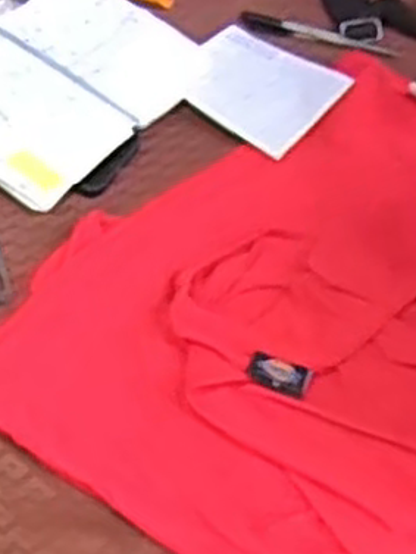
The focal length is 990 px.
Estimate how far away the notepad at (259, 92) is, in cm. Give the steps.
Edge pixels: (199, 50), (327, 114)
Actual size ≈ 12.9 cm
Size in pixels = √((327 − 199)² + (114 − 50)²) = 143 px
Depth = focal length × actual size ÷ size in pixels = 990 × 12.9 ÷ 143 = 89.3 cm
